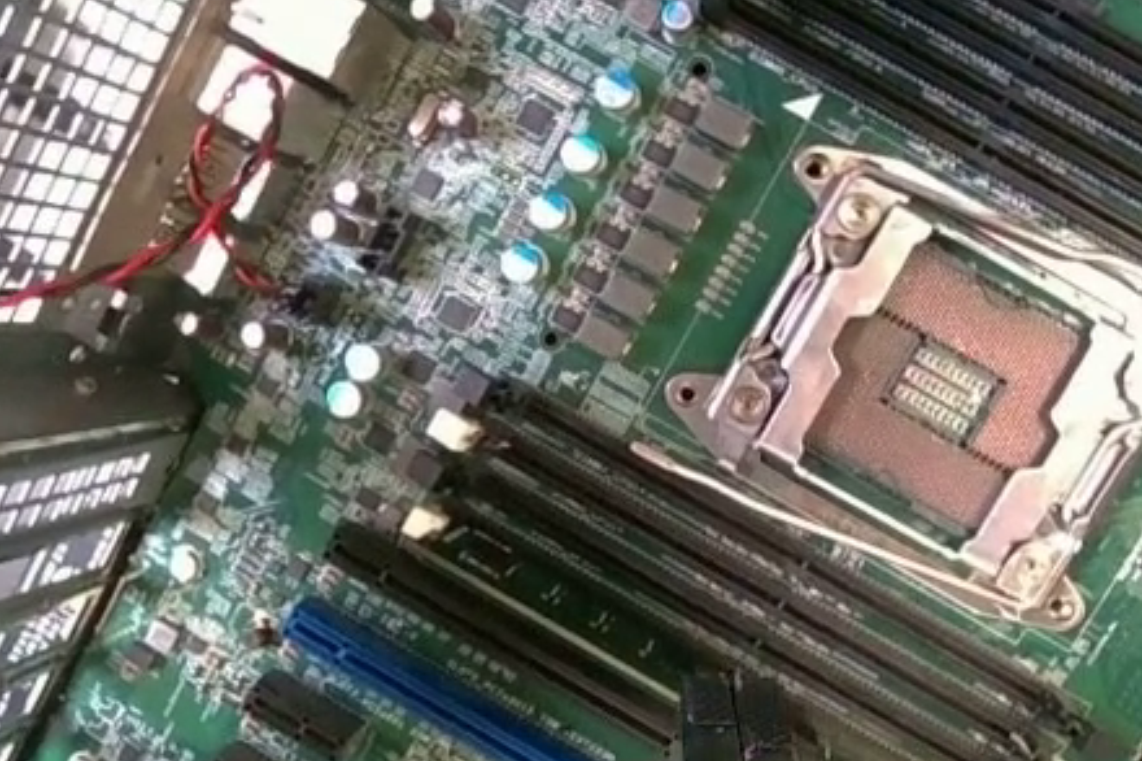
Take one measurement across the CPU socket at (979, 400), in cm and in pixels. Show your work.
True span ~ 8.2 cm
Opposite edges: (774, 297), (1124, 473)
Span in the image = sqrt((1124 - 774)**2 + (473 - 297)**2) = 392 px
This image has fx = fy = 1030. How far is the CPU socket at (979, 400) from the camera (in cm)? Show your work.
Depth = focal length * true span / span in the image = 1030 * 8.2 / 392 = 21.5 cm
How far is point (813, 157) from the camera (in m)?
0.218
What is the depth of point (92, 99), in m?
0.180
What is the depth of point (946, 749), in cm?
22.2
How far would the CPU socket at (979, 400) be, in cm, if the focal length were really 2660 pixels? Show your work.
Depth = focal length * true span / span in the image = 2660 * 8.2 / 392 = 55.6 cm
